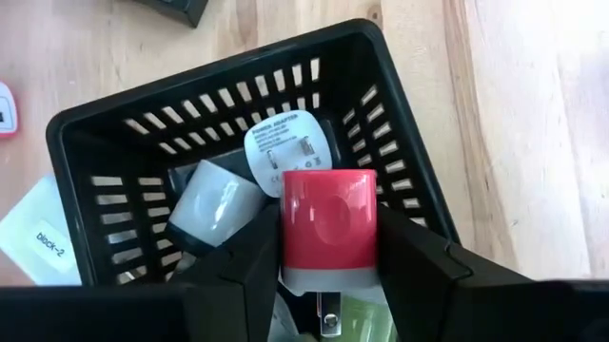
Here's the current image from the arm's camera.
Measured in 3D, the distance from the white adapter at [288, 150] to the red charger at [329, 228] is 3.7 centimeters.
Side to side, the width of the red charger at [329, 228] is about 2.7 centimeters.
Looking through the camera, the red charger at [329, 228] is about 8.7 centimeters away.
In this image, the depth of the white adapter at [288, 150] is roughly 11.3 centimeters.
